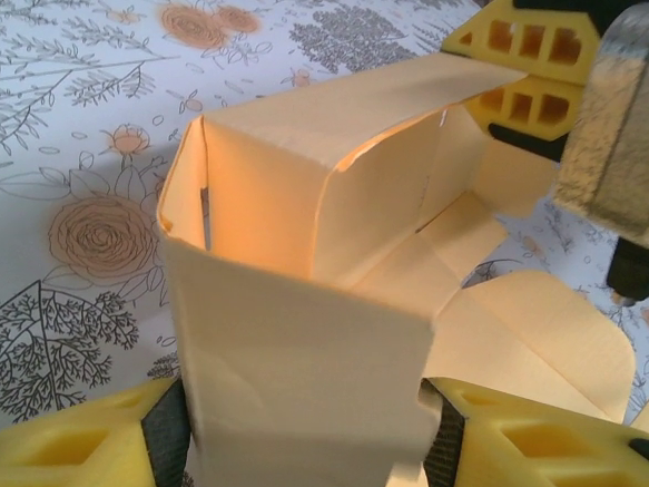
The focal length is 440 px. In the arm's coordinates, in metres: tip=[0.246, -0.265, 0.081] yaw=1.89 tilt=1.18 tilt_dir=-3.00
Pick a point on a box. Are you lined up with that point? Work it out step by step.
Box: pixel (305, 361)
Spot straight below the gripper: (304, 398)
Offset right in the picture ≈ -0.011 m
Offset up in the picture ≈ -0.004 m
Picture right, in the arm's axes = (cos(yaw), sin(yaw)) = (cos(1.89), sin(1.89)) = (-0.314, 0.949)
Picture up, in the arm's axes = (-sin(yaw), cos(yaw)) = (-0.949, -0.314)
Move = offset right * picture right + offset up * picture up = -0.011 * (-0.314, 0.949) + (-0.004) * (-0.949, -0.314) = (0.007, -0.009) m
New position = tip + move = (0.246, -0.265) + (0.007, -0.009) = (0.253, -0.274) m
Length of the move = sqrt(0.007^2 + (-0.009)^2) = 0.011 m
Lined up (within 0.02 m)? 0.011 < 0.02, so yes
